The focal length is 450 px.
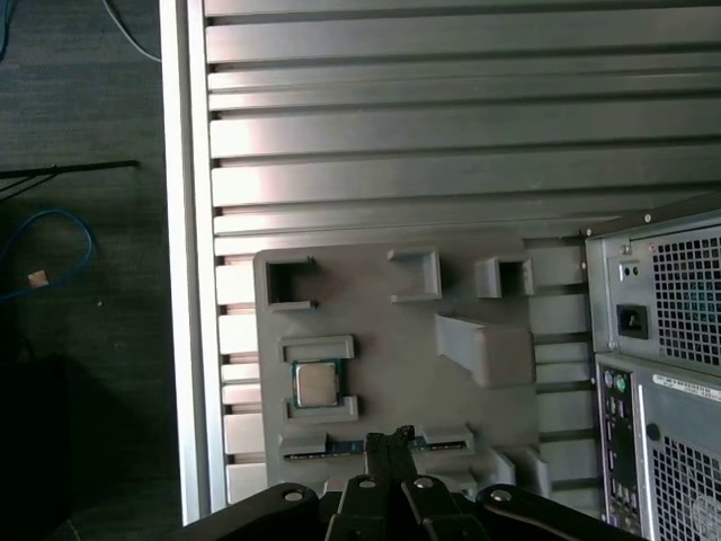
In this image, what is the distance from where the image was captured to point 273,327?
35.5 cm

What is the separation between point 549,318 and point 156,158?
1.183m

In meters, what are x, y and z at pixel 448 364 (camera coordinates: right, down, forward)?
(0.072, 0.070, 0.357)

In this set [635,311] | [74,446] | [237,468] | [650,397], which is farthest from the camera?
[74,446]

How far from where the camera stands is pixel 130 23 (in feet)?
4.092

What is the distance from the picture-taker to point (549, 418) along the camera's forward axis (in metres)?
0.365

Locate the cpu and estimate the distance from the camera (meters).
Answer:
(317,384), 0.340 meters

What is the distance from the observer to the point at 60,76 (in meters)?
1.244

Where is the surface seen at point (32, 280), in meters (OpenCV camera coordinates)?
(-0.902, 0.009, 1.217)

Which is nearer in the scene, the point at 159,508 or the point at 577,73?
the point at 577,73

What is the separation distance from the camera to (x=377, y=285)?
1.173 ft

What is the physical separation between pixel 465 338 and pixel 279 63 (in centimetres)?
27.1

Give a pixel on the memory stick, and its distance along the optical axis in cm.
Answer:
(331, 449), 34.0 cm

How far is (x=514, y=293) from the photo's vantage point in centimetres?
34.5

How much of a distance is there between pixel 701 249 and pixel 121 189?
4.322 ft

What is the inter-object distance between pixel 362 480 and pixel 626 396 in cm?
28.5

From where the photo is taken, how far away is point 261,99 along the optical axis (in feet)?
1.209

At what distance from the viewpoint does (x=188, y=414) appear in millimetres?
358
